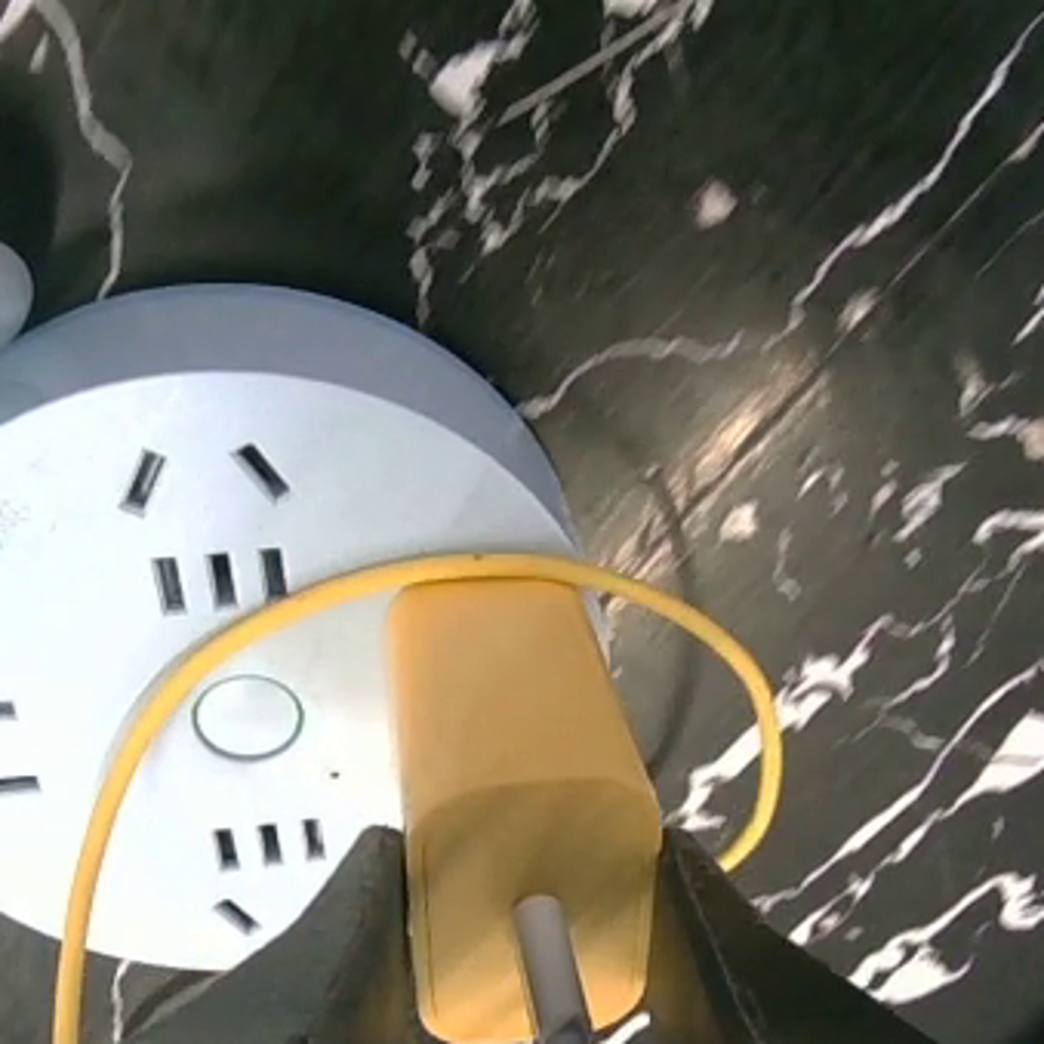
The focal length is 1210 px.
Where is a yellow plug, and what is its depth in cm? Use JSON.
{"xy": [525, 786], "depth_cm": 12.1}
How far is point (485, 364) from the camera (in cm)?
17.0
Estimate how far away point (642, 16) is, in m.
0.148
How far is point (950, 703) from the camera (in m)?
0.218
